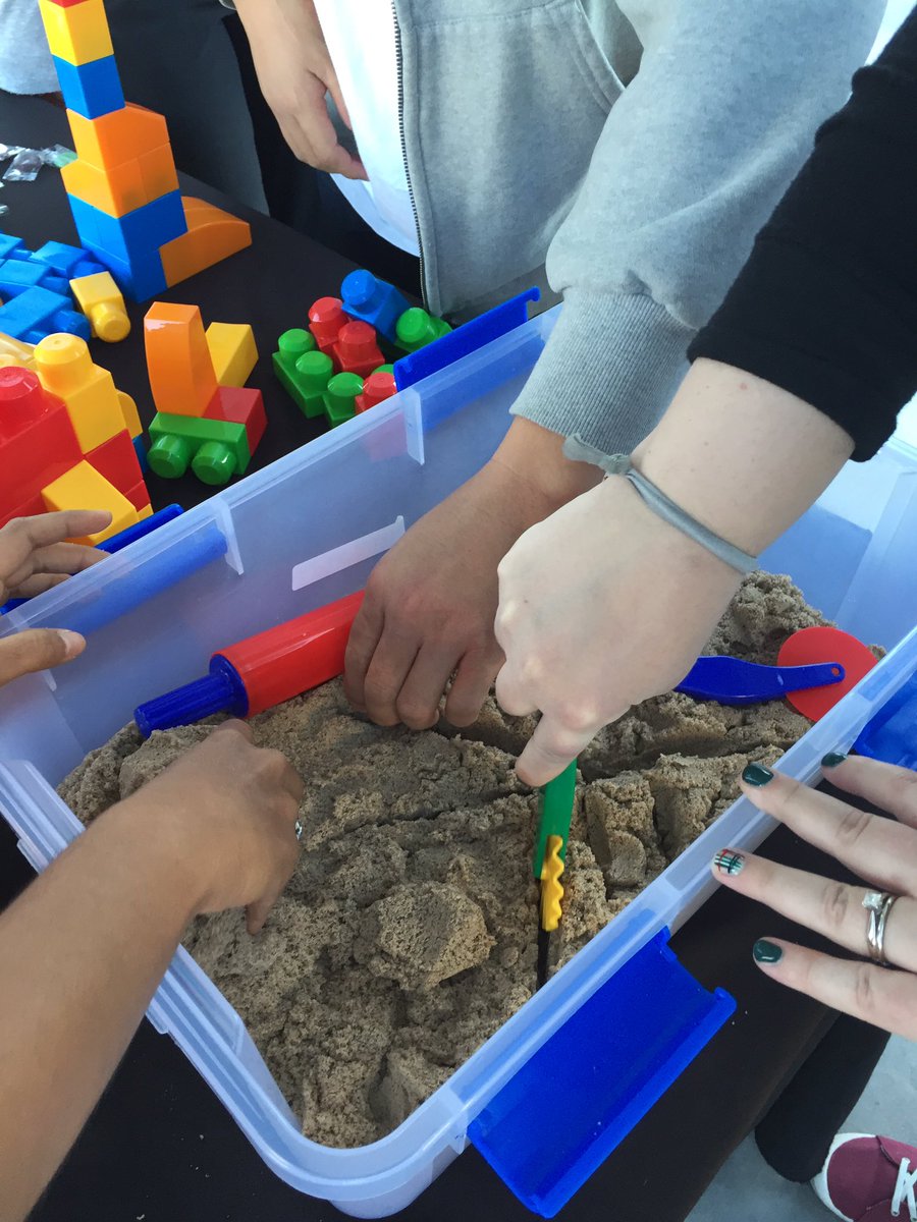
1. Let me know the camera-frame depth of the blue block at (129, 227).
96.2 cm
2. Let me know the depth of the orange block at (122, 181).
93.6 cm
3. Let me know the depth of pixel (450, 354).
84.2 cm
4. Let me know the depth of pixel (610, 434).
72.1 cm
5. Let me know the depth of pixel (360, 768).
75.5 cm
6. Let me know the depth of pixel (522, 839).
72.9 cm
